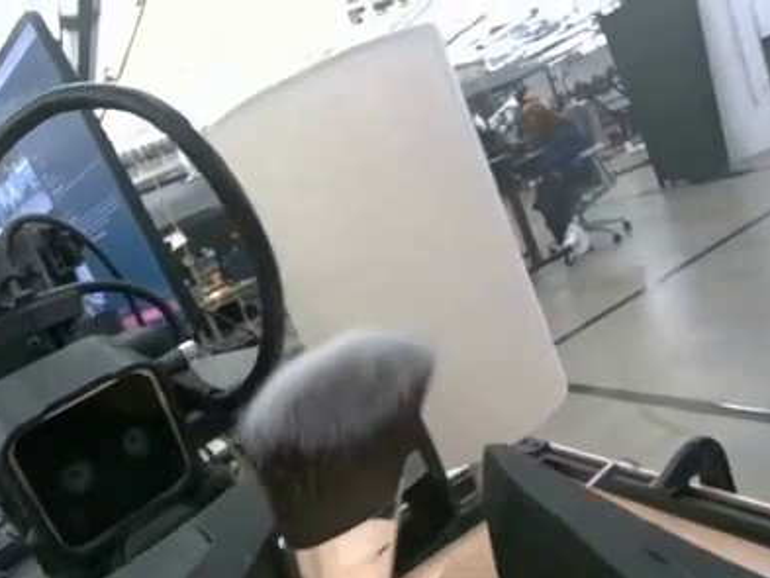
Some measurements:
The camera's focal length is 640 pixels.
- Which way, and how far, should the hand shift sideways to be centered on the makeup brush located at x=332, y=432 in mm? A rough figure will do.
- 11 mm to the left
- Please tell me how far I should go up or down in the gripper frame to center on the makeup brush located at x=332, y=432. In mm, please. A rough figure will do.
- 22 mm up
